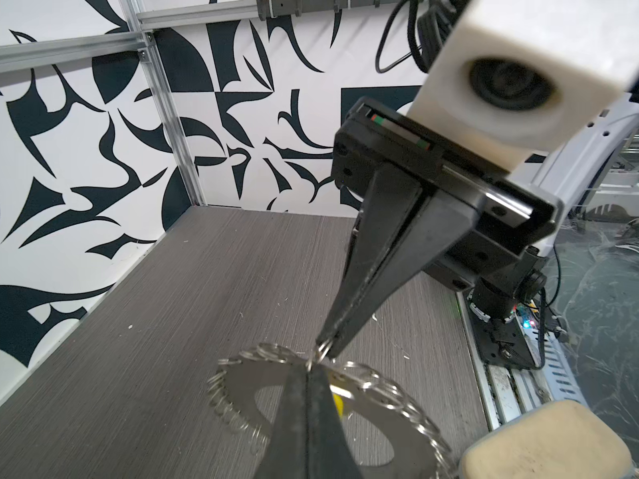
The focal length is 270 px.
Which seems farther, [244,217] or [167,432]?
[244,217]

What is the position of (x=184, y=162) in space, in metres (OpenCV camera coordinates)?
(-0.410, -0.219, 0.778)

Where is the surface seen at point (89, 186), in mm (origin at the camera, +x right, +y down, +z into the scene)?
(-487, -106, 534)

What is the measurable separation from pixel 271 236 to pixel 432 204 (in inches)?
23.45

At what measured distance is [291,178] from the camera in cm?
77.0

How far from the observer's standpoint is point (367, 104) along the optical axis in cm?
12.8

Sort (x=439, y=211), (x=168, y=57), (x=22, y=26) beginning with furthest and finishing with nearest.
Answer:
(x=168, y=57), (x=22, y=26), (x=439, y=211)

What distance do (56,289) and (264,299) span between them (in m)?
0.399

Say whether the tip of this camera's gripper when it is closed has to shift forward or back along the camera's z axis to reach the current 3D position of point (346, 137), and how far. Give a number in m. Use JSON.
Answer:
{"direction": "forward", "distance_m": 0.029}

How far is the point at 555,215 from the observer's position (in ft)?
0.381

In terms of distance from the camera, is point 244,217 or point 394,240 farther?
point 244,217

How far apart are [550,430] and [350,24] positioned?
2.221 feet

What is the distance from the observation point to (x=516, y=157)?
111 mm

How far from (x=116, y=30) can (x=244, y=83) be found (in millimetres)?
288

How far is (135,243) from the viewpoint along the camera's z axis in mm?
655

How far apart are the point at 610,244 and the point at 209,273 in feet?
2.844

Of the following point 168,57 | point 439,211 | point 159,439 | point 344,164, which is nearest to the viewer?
point 439,211

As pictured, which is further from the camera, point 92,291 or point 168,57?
point 168,57

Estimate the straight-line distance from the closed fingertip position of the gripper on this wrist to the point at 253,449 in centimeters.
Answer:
34.1

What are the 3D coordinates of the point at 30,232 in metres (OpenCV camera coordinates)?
(-0.511, -0.012, 0.444)

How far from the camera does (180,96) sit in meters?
0.684

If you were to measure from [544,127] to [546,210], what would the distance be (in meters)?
0.053

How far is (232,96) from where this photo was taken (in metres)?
0.661

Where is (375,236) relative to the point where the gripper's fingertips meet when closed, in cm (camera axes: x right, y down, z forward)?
(2.9, -4.8, 1.8)

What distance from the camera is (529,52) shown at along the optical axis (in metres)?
0.061

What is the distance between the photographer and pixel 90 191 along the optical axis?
537 mm

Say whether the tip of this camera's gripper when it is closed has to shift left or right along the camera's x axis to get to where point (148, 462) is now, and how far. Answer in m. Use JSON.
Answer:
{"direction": "left", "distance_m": 0.216}
